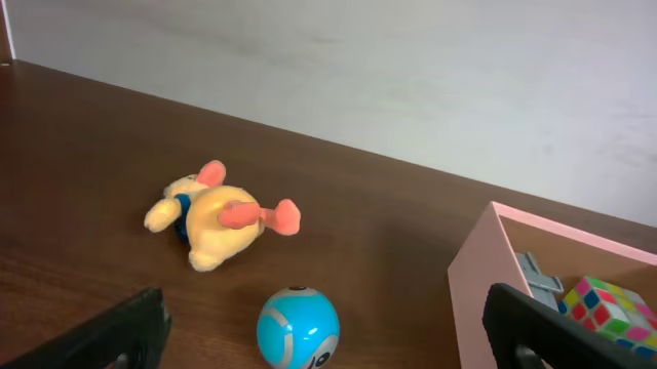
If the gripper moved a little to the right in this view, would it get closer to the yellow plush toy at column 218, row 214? No.
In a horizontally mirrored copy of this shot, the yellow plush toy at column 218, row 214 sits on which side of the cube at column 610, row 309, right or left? Right.
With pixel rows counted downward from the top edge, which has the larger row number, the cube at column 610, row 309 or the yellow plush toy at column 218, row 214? The cube.
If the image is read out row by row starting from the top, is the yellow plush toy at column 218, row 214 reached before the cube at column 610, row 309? Yes.
